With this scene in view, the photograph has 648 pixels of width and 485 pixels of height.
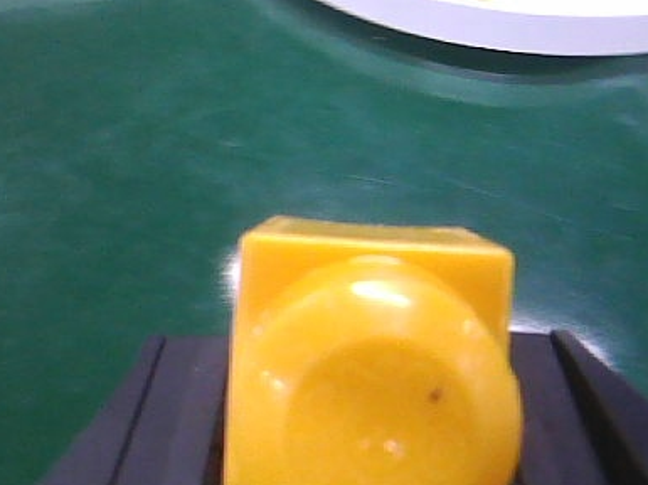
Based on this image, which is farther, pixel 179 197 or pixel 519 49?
pixel 519 49

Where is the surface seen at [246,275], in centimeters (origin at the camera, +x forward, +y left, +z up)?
(10.0, 0.9, -0.4)

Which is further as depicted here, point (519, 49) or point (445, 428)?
point (519, 49)

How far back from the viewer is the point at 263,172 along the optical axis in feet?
1.641

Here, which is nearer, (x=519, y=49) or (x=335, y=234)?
(x=335, y=234)

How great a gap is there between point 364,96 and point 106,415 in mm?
465

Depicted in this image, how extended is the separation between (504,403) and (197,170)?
16.82 inches

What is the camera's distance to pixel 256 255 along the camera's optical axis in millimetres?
102

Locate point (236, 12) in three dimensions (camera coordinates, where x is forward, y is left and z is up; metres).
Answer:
(0.607, 0.065, 0.170)

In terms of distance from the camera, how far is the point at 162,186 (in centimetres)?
49.5

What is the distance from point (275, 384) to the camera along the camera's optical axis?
8.8 cm

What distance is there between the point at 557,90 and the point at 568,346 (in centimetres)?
46.6

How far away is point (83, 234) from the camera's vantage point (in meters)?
0.472

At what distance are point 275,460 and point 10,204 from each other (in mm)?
438

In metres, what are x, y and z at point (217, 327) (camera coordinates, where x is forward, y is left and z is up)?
(0.429, 0.053, -0.043)

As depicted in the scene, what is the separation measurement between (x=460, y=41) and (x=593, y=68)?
92 millimetres

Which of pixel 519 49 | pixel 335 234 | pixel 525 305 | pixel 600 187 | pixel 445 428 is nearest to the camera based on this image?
pixel 445 428

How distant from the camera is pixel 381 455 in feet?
0.287

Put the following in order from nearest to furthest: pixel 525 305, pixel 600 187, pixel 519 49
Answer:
1. pixel 525 305
2. pixel 600 187
3. pixel 519 49

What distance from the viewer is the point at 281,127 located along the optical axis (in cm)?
52.6

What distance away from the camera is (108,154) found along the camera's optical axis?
0.514 meters

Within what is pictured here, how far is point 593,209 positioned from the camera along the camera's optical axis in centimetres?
47.6

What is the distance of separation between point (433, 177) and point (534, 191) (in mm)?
60
